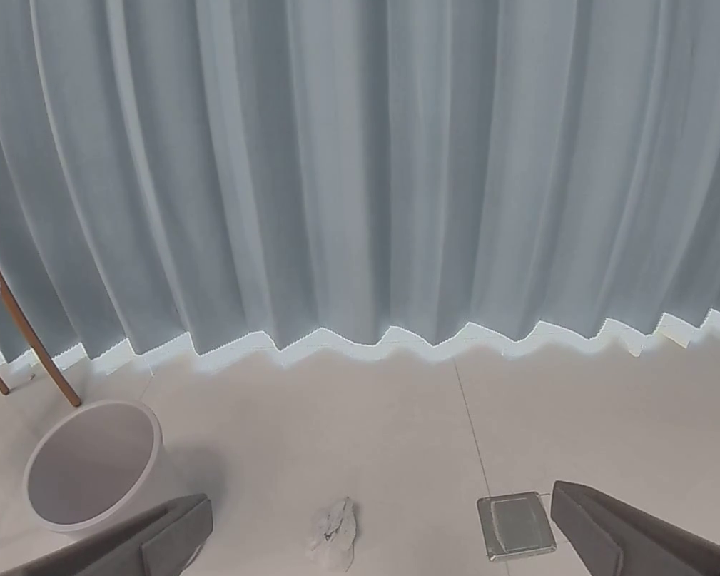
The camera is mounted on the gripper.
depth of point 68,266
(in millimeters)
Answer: 827mm
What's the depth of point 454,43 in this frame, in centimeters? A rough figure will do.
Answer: 56cm
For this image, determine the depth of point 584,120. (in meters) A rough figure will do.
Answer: 0.61m
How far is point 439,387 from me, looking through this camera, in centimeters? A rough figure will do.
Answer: 80cm
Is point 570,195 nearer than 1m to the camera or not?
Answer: yes
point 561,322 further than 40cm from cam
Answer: yes
